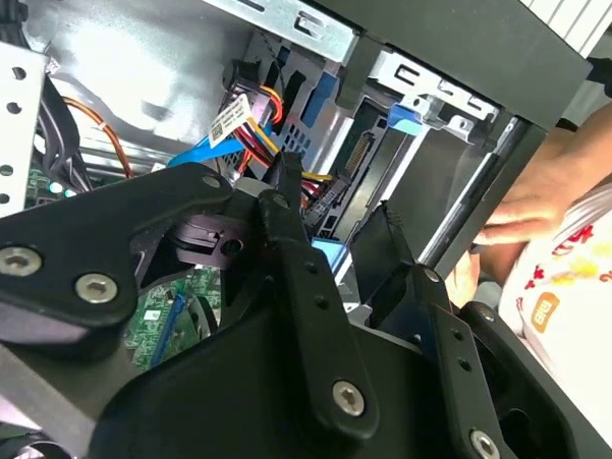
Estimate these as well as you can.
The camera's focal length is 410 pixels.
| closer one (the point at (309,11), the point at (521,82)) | the point at (309,11) |
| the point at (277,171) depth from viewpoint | 14 centimetres |
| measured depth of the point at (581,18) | 42 centimetres |
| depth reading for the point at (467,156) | 22 centimetres |
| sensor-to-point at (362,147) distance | 19 centimetres |
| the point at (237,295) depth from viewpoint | 11 centimetres |
